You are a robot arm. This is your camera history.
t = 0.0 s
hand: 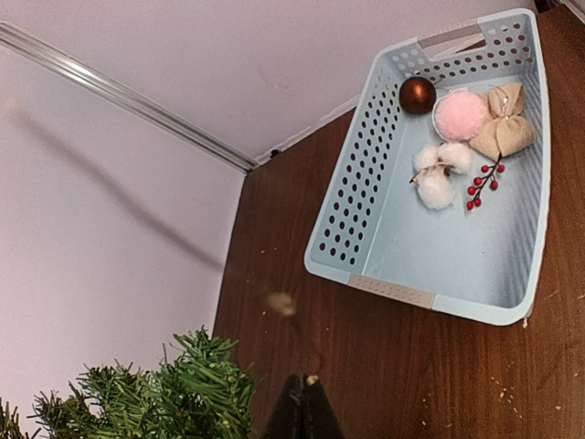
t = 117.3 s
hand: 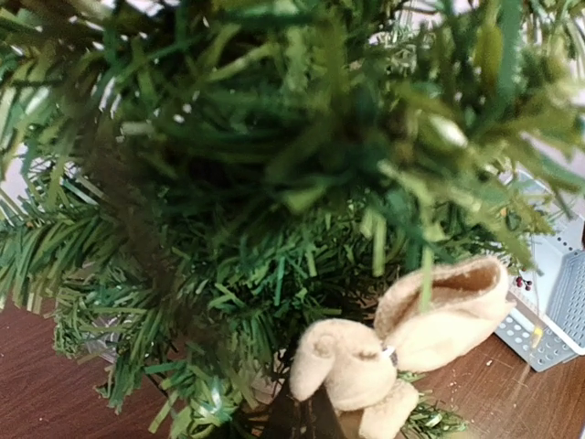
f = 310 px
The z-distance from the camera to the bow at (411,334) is 89 mm.
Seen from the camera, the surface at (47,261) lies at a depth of 68 mm.
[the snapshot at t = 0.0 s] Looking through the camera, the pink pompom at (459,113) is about 273 mm away.
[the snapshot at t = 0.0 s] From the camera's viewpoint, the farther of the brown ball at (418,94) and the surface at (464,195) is the brown ball at (418,94).
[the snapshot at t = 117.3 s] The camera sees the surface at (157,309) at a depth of 98 mm.
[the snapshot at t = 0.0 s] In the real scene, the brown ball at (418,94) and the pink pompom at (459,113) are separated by 80 mm, point to point.
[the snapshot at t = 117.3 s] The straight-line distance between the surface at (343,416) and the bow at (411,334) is 34 mm.
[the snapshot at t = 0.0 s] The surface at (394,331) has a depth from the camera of 289 mm.
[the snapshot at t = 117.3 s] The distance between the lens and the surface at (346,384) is 82 mm.
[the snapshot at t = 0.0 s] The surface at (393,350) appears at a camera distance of 281 mm.
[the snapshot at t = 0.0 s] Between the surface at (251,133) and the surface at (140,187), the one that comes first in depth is the surface at (140,187).
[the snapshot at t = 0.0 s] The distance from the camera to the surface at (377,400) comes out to 269 mm.
